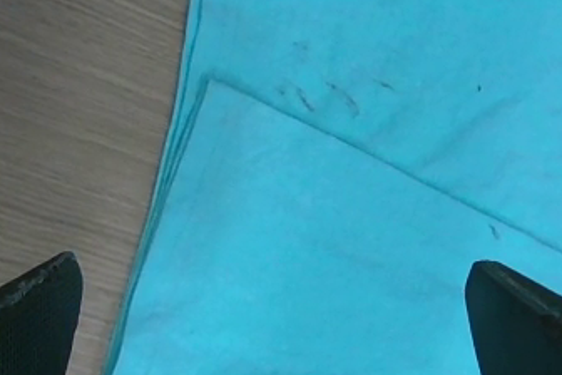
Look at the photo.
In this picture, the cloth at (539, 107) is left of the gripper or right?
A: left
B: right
B
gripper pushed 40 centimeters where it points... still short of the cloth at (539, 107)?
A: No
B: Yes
A
